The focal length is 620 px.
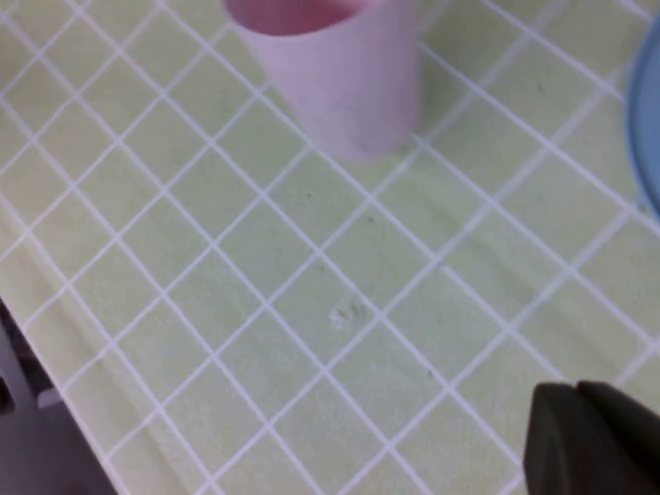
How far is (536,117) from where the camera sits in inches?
13.42

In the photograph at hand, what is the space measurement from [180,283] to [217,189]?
5.8 cm

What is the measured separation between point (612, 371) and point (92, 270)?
28.6 centimetres

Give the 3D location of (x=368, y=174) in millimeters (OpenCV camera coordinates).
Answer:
(26, -45, 345)

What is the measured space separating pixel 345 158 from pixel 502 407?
6.05 inches

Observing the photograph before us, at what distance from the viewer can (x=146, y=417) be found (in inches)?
13.54

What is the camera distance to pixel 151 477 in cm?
33.6

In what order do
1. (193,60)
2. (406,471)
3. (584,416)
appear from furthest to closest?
(193,60) → (406,471) → (584,416)

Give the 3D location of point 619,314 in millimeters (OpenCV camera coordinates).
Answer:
(143, 28, 303)

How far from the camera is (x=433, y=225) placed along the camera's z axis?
1.098ft

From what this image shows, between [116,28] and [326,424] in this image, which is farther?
[116,28]

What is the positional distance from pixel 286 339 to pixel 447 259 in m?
0.095

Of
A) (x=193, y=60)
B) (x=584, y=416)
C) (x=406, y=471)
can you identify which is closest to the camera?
(x=584, y=416)

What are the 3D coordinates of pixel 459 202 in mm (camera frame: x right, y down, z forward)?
(74, -29, 338)

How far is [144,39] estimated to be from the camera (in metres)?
0.396

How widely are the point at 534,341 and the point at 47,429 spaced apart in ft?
1.464

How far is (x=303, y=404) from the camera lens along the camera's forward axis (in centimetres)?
32.4

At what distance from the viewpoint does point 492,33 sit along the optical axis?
0.360 metres

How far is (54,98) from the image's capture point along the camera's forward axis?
0.407m

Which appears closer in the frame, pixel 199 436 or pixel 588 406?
pixel 588 406

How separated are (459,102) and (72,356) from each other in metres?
0.266

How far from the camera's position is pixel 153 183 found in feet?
1.221

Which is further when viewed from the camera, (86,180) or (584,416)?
(86,180)
